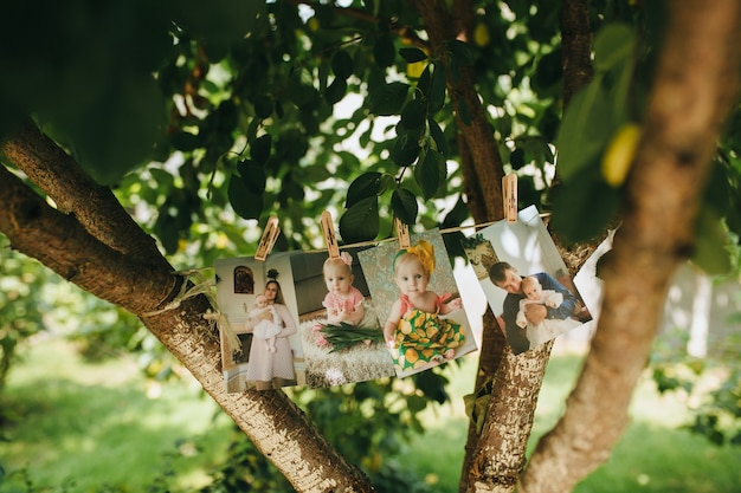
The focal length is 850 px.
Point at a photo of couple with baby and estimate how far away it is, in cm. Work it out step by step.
Position in the image: (527, 281)
Opposite edges: (500, 221), (553, 338)
Size in pixels = sqrt((553 - 500)**2 + (338 - 221)**2) = 128 px
True size ~ 14.6 cm
Depth = focal length * true size / size in pixels = 850 * 14.6 / 128 = 97.0 cm
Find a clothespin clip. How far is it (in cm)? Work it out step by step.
Position in the image: (329, 235)
Opposite edges: (324, 211), (335, 258)
Size in pixels = sqrt((335 - 324)**2 + (258 - 211)**2) = 48 px
True size ~ 5.6 cm
Depth = focal length * true size / size in pixels = 850 * 5.6 / 48 = 99.2 cm
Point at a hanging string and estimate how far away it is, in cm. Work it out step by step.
Position in the image: (210, 285)
Opposite edges: (142, 313), (547, 214)
Size in pixels = sqrt((547 - 142)**2 + (313 - 214)**2) = 417 px
True size ~ 46.8 cm
Depth = focal length * true size / size in pixels = 850 * 46.8 / 417 = 95.4 cm
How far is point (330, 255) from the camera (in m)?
0.994
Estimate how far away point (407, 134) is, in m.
0.980
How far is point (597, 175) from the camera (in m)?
0.658
